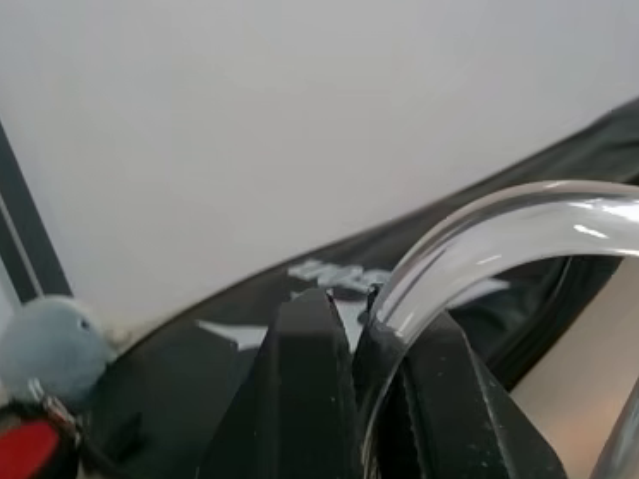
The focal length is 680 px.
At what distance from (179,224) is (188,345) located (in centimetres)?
33.5

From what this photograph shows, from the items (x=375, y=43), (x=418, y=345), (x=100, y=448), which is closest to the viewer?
(x=418, y=345)

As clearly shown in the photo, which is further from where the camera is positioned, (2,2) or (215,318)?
(2,2)

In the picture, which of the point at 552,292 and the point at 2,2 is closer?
the point at 552,292

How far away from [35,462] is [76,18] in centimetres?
47.9

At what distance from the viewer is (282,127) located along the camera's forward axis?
2.460 ft

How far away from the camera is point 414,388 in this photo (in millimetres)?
71

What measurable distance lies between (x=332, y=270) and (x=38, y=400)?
0.645 ft

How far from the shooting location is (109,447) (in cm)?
32.1

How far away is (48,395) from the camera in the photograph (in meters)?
0.382

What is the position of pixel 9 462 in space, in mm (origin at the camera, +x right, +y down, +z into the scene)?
(-157, 113, 334)

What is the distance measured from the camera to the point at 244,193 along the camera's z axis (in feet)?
2.435

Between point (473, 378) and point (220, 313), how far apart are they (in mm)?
375

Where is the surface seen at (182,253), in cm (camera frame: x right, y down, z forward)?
(-14.6, 1.5, 72.4)

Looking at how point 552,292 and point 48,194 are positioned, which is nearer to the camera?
point 552,292

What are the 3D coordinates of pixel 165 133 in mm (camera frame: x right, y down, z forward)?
(-161, -111, 708)

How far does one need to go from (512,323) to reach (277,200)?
454 millimetres

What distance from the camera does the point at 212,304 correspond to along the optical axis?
1.488 feet

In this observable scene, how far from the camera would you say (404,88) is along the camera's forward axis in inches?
31.29

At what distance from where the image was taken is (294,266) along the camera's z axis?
0.478 meters

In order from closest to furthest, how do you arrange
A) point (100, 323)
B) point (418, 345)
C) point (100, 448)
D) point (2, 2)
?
point (418, 345)
point (100, 448)
point (100, 323)
point (2, 2)

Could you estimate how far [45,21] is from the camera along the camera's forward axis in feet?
2.143
